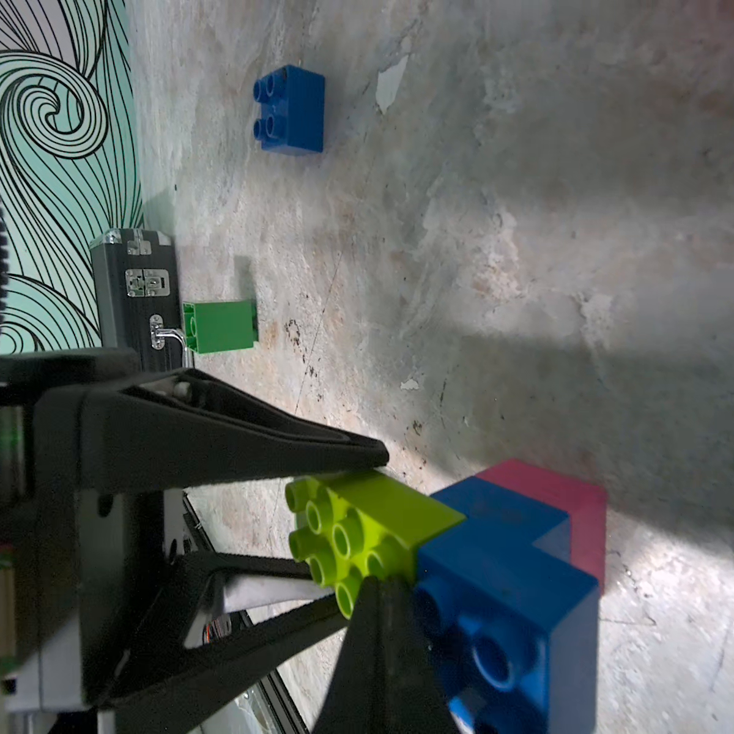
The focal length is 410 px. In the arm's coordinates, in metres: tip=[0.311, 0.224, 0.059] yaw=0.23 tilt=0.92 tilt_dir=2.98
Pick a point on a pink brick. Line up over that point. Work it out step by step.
Pink brick: pixel (552, 495)
Going straight down, the gripper lands at: (526, 511)
Error right in the image ≈ 0.015 m
Error up in the image ≈ 0.014 m
Image right, in the arm's axes = (cos(yaw), sin(yaw)) = (cos(0.23), sin(0.23)) = (0.974, 0.228)
Image up, in the arm's axes = (-sin(yaw), cos(yaw)) = (-0.228, 0.974)
Move = error right × image right + error up × image up = 0.015 × (0.974, 0.228) + 0.014 × (-0.228, 0.974) = (0.011, 0.017) m
New position = tip + move = (0.311, 0.224) + (0.011, 0.017) = (0.322, 0.241) m
Length of the move = √(0.011² + 0.017²) = 0.02025 m
Lined up before the move (within 0.02 m)? 0.02025 ≥ 0.02, so no
